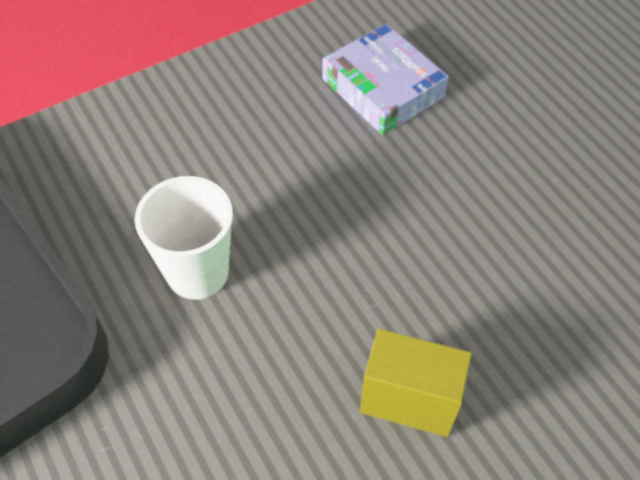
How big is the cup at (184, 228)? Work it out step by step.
Real size ≈ 9.5 cm
Edge pixels: (184, 177), (184, 296)
Size in the image = 296 − 177 = 119 px
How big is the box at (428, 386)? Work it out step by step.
Real size ≈ 6.4 cm
Edge pixels: (366, 370), (462, 395)
Size in the image = √((462 − 366)² + (395 − 370)²) = 99 px
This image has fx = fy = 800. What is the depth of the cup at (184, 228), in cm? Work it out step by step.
Depth = focal length × real size ÷ size in the image = 800 × 9.5 ÷ 119 = 63.9 cm
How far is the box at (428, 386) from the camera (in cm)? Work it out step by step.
Depth = focal length × real size ÷ size in the image = 800 × 6.4 ÷ 99 = 51.7 cm
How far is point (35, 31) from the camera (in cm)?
211.2
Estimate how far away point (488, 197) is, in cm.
68.1
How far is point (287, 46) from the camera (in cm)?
77.9
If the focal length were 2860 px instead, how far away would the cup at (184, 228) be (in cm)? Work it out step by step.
Depth = focal length × real size ÷ size in the image = 2860 × 9.5 ÷ 119 = 228.3 cm
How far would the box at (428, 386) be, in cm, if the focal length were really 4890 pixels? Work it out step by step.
Depth = focal length × real size ÷ size in the image = 4890 × 6.4 ÷ 99 = 316.1 cm
